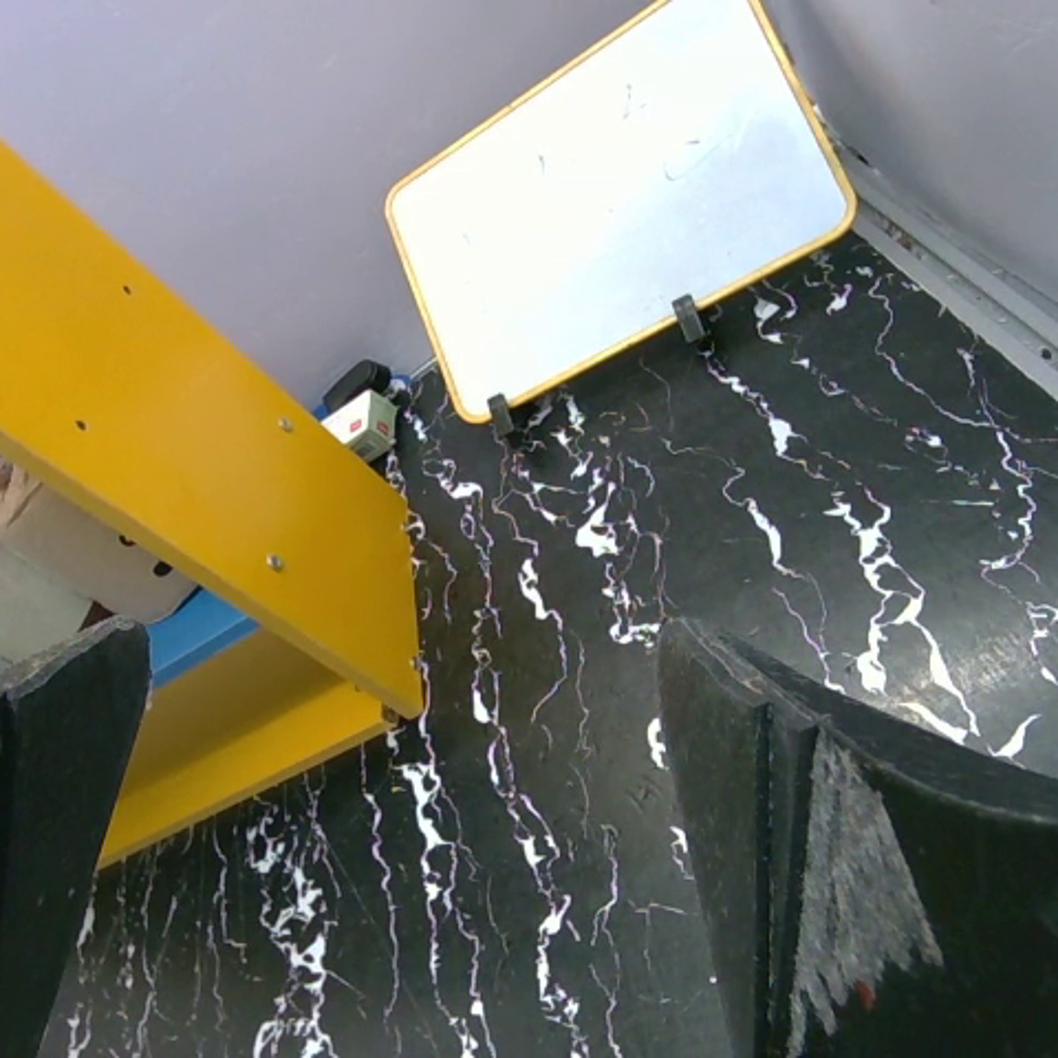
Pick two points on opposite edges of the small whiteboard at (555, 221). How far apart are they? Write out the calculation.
Actual size ≈ 29.6 cm
Edges: (414, 296), (802, 92)
Size in pixels = √((802 - 414)² + (296 - 92)²) = 438 px
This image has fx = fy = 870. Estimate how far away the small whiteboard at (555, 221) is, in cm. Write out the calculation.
Depth = focal length × actual size / size in pixels = 870 × 29.6 / 438 = 58.8 cm
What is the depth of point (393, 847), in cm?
51.3
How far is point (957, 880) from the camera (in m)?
0.07
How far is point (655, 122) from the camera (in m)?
0.58
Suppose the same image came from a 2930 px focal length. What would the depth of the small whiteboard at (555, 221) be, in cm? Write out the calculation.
Depth = focal length × actual size / size in pixels = 2930 × 29.6 / 438 = 198.0 cm
